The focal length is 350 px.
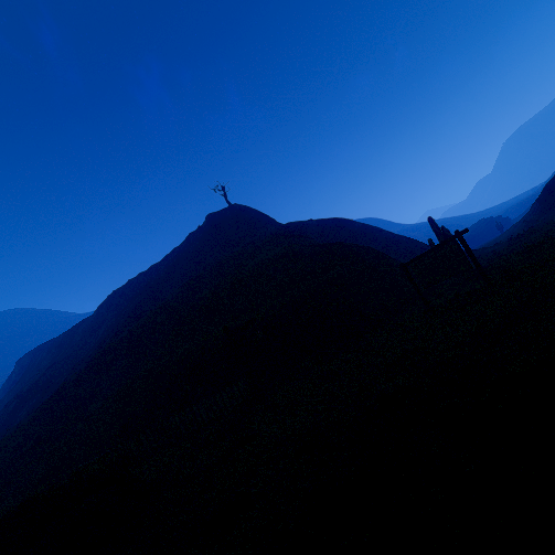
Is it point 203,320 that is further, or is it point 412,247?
point 412,247

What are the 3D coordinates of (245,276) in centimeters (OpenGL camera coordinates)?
(-206, 7, -2261)

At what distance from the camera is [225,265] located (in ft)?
104

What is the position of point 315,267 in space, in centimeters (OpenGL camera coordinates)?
(230, 61, -2175)

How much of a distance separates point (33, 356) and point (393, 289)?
2720 inches

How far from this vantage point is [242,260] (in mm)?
29788

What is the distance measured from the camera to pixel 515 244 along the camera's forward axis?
25.9 meters

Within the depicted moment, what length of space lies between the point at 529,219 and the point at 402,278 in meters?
32.5

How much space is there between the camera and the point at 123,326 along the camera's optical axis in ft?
119

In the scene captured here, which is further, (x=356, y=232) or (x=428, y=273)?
(x=356, y=232)

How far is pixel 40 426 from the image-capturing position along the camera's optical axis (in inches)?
985

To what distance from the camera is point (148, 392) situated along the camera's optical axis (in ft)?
57.5

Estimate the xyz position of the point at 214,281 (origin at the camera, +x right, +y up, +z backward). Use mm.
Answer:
(-5195, -366, -29044)

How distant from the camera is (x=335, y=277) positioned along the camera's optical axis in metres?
19.1

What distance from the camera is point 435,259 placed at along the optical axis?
13.3 m

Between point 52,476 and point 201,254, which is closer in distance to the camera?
point 52,476

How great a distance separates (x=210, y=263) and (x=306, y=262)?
59.0 feet

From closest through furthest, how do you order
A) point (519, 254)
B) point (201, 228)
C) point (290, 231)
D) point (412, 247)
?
point (519, 254)
point (290, 231)
point (412, 247)
point (201, 228)

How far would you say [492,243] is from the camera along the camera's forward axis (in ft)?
167

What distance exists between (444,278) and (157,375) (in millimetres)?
14070

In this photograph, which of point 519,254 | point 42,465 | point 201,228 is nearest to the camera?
point 519,254

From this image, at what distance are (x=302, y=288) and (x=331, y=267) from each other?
365 cm

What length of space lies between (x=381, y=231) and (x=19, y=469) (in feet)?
126
